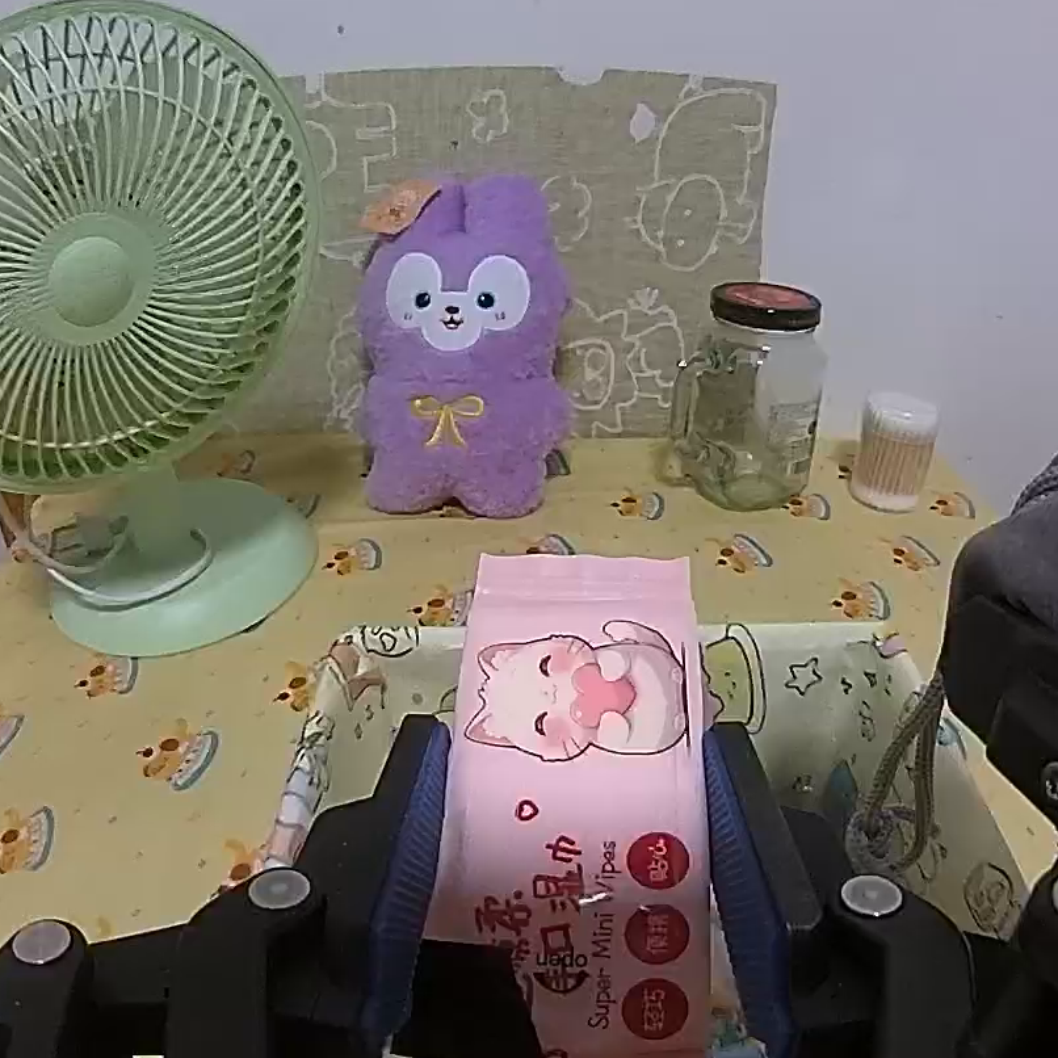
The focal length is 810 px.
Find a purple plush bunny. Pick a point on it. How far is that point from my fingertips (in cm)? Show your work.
Where the fingertips would meet: pixel (566, 740), depth: about 13.1 cm
Purple plush bunny: pixel (466, 297), depth: about 47.9 cm
Ahead = object depth - fingertip depth = 47.9 - 13.1 = 34.8 cm
Right of the fingertips: about -6.2 cm
Down from the fingertips: about -17.7 cm
Distance = sqrt(ahead^2 + right^2 + down^2) = sqrt(34.8^2 + (-6.2)^2 + (-17.7)^2) = 39.5 cm
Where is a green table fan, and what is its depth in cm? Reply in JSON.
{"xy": [80, 226], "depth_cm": 25.0}
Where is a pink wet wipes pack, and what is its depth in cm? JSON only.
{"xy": [575, 853], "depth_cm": 10.6}
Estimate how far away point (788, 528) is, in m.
0.52
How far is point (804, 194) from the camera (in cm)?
54.4
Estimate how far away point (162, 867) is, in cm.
27.8
